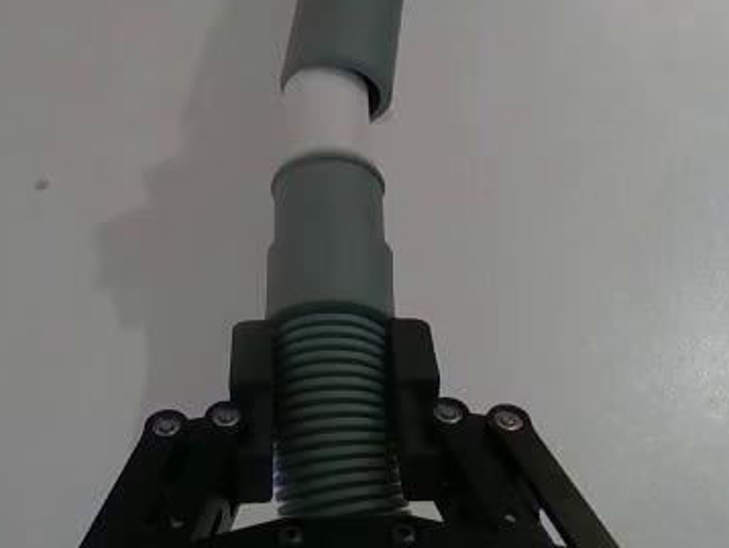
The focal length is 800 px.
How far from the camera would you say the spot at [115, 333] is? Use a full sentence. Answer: The depth of the spot at [115, 333] is 28.2 centimeters.
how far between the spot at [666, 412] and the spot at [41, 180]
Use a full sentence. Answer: The estimated distance from the spot at [41, 180] to the spot at [666, 412] is 25.1 centimeters.
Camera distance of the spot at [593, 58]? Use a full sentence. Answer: In camera coordinates, the spot at [593, 58] has a depth of 35.4 centimeters.
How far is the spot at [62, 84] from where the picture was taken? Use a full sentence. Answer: The spot at [62, 84] has a depth from the camera of 35.1 centimeters.
